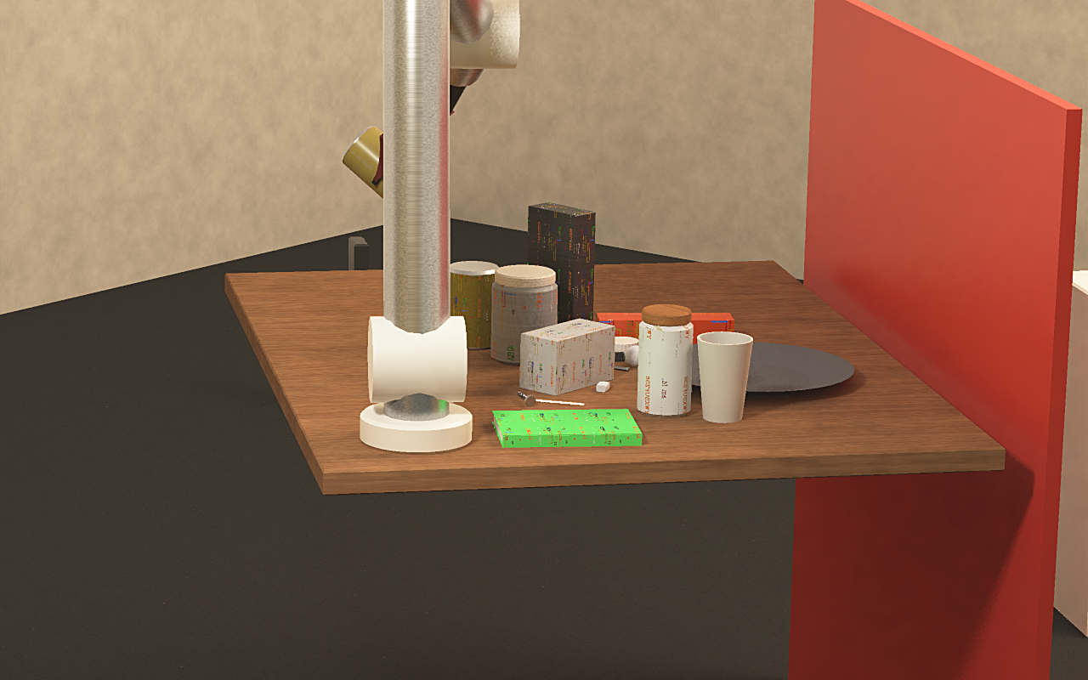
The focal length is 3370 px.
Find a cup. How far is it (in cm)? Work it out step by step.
Location: (723, 374)
Opposite edges: (725, 331), (725, 422)
Span in pixels = 422 − 331 = 91 px
Real span ≈ 11.9 cm
Depth = focal length × real span ÷ span in pixels = 3370 × 11.9 ÷ 91 = 440.7 cm
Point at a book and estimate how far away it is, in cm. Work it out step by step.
Location: (566, 428)
Opposite edges: (495, 429), (637, 427)
Span in pixels = √((637 − 495)² + (429 − 427)²) = 142 px
Real span ≈ 17.6 cm
Depth = focal length × real span ÷ span in pixels = 3370 × 17.6 ÷ 142 = 417.7 cm
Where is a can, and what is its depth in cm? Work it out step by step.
Location: (473, 300)
Opposite edges: (474, 261), (474, 349)
Span in pixels = 349 − 261 = 88 px
Real span ≈ 12.0 cm
Depth = focal length × real span ÷ span in pixels = 3370 × 12.0 ÷ 88 = 459.5 cm
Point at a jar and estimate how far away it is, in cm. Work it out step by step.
Location: (665, 361)
Opposite edges: (663, 418), (666, 305)
Span in pixels = √((666 − 663)² + (418 − 305)²) = 113 px
Real span ≈ 14.2 cm
Depth = focal length × real span ÷ span in pixels = 3370 × 14.2 ÷ 113 = 423.5 cm
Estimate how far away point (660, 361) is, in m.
4.229
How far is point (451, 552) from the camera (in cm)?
599.3
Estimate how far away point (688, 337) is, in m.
4.234
